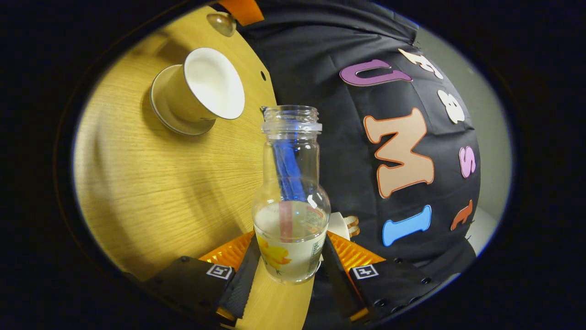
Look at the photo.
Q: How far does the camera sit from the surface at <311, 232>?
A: 3.0 inches.
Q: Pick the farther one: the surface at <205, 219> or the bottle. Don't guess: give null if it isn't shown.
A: The surface at <205, 219>.
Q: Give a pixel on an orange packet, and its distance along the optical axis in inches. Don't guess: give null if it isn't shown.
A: null
